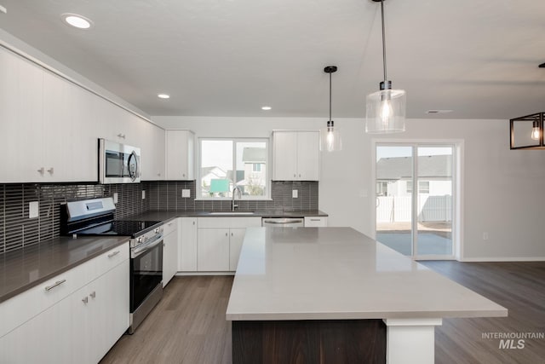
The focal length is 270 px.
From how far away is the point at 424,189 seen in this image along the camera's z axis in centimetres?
465

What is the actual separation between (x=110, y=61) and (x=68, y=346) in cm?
213

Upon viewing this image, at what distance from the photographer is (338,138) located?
2.48m

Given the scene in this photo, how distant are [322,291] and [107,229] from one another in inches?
87.2

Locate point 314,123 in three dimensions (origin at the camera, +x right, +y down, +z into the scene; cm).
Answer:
(70, -97, 443)

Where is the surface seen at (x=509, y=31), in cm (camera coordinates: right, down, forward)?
(160, -102, 181)

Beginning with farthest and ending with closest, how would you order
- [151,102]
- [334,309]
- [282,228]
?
[151,102] → [282,228] → [334,309]

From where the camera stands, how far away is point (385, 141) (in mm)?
4492

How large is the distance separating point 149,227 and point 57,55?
5.39 feet

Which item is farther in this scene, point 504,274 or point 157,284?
point 504,274

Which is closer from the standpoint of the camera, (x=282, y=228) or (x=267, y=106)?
(x=282, y=228)

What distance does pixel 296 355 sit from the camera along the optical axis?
1.20 meters

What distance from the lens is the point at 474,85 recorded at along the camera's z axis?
2.88m

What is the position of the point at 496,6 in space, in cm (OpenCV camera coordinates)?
(130, -101, 155)

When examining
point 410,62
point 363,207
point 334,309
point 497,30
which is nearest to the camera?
point 334,309

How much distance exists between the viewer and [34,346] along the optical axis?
1.32 m

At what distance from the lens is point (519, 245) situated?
4.57 m

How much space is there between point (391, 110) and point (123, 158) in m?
2.44

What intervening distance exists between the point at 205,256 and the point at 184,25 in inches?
115

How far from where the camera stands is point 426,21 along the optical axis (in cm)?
171

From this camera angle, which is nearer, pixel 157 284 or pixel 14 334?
pixel 14 334

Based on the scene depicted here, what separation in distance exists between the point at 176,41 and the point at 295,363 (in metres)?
2.14

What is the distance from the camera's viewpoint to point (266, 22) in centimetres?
172
